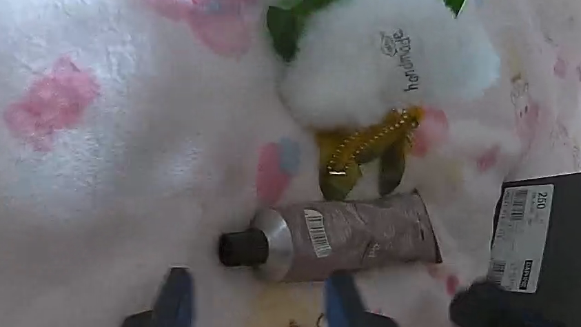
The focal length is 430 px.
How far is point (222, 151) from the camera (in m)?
0.15
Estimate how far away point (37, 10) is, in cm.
10.9
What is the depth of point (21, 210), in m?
0.10
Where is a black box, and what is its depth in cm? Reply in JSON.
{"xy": [558, 256], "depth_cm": 25.3}
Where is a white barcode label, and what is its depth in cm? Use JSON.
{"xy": [313, 219], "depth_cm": 16.9}
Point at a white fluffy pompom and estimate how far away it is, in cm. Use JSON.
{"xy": [386, 47], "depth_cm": 15.3}
